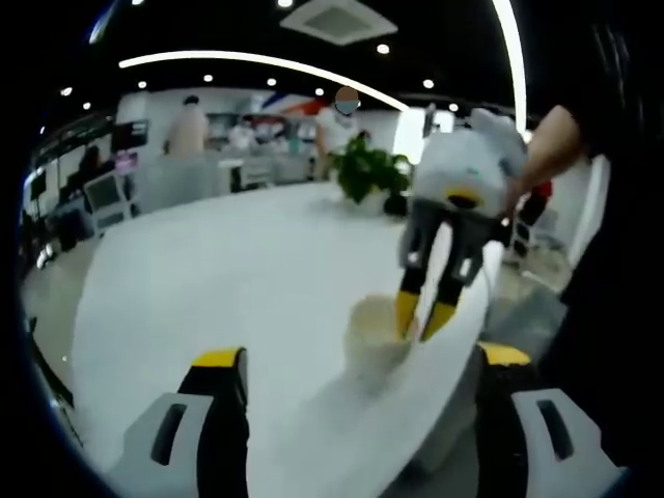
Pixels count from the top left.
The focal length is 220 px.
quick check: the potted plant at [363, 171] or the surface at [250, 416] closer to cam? surface at [250, 416]
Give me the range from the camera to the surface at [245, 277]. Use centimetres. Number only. 42.5
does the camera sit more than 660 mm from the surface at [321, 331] Nope
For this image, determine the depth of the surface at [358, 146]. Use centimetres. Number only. 83.7
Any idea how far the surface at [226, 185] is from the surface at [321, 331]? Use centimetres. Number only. 278.1
